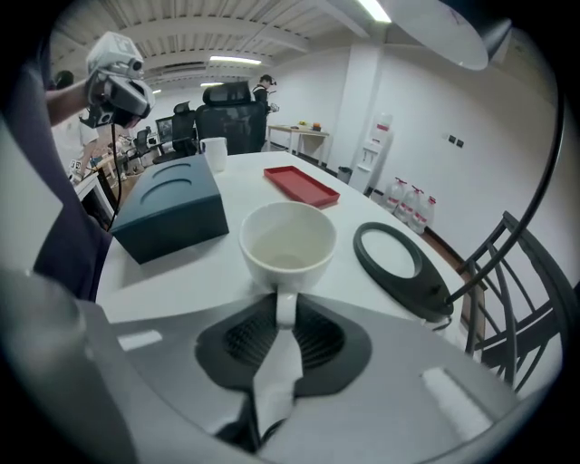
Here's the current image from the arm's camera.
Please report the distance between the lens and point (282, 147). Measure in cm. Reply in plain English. The z-distance from the camera to point (282, 147) is 391.6 centimetres.
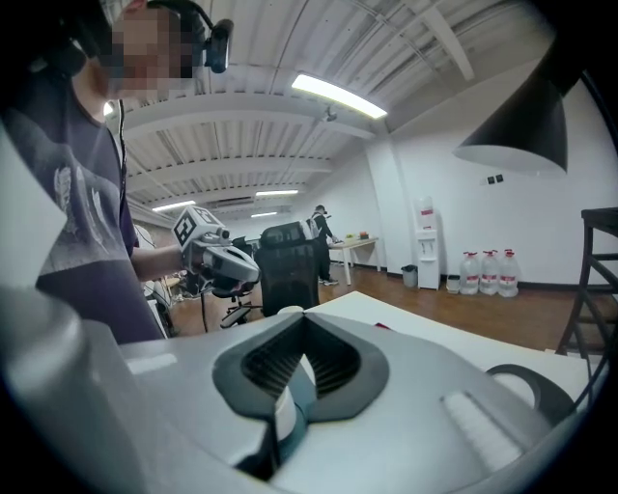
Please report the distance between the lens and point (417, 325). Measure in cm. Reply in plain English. The z-distance from the camera to point (417, 325) is 31.8 centimetres.
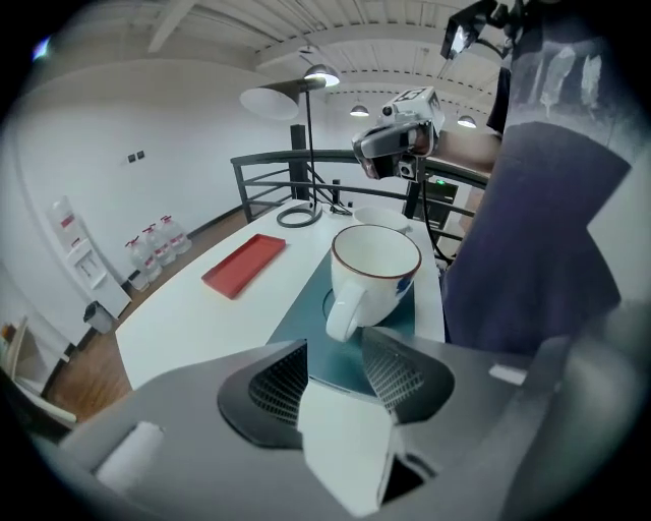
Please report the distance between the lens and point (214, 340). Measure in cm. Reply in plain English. The z-distance from the camera to point (214, 340) is 19.5 centimetres.
